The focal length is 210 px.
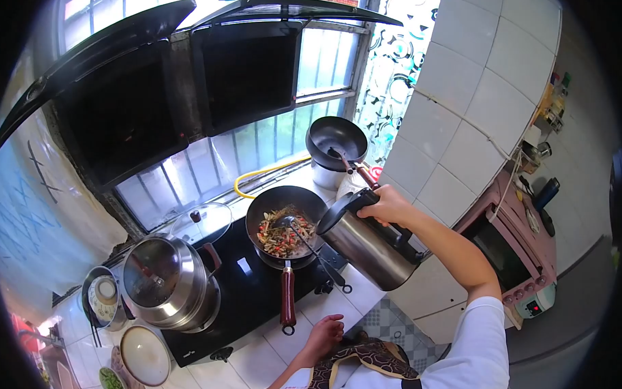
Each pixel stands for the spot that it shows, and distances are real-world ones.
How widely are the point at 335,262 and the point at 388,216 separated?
34.2 cm

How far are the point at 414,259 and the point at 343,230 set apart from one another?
191 millimetres

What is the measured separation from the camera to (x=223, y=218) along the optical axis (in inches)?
31.21

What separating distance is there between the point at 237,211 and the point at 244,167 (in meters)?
0.206

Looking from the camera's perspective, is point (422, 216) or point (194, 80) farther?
point (194, 80)

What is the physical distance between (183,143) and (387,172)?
645mm

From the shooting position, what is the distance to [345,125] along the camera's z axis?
34.39 inches

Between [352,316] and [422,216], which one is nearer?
[422,216]

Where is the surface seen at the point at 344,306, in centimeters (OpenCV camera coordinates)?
(11.1, 36.5, 60.7)

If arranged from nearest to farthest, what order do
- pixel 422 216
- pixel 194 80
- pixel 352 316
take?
1. pixel 422 216
2. pixel 194 80
3. pixel 352 316

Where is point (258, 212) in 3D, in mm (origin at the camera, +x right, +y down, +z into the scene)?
(-169, 57, 664)

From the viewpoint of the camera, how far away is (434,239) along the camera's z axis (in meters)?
0.324

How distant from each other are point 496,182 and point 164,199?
1.245 metres

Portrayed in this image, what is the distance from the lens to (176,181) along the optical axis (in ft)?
16.447

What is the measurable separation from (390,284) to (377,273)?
0.159 ft

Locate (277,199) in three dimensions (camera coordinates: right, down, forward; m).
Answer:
(-0.112, 0.016, 0.688)

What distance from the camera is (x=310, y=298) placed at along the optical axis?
60.7 centimetres

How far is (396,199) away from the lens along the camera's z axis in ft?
1.200

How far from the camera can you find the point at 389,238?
1.430 feet

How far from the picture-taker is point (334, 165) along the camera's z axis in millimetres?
838

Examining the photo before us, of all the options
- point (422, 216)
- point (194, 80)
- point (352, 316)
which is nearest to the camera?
point (422, 216)

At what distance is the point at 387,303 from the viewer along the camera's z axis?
1217 mm
